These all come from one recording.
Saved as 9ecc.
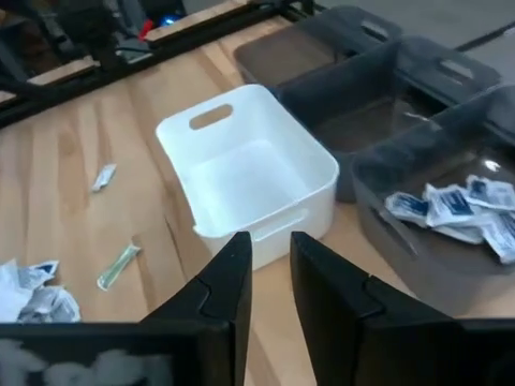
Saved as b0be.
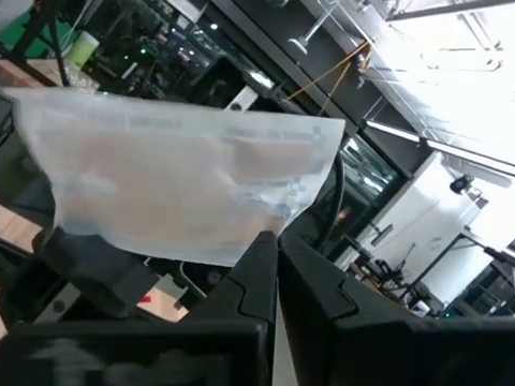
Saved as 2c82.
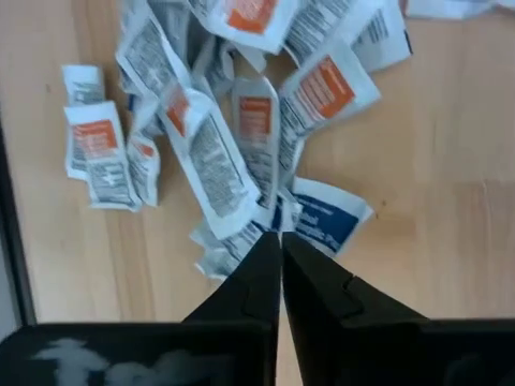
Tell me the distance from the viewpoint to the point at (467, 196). Its depth is about 5.4 inches.
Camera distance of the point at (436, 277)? Roughly 5.7 inches.
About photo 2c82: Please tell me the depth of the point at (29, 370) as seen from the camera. I'd say 1.3 inches.
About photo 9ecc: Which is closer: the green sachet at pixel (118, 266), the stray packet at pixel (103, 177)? The closer one is the green sachet.
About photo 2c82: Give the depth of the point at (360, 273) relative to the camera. 6.1 inches.
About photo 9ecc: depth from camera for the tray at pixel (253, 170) I'd say 17.1 inches.
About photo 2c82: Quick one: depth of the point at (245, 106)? It's roughly 6.0 inches from the lens.
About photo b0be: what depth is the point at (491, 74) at Estimated at 129.0 inches.
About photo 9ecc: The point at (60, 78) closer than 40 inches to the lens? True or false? True
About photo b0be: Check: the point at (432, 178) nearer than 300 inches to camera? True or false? True
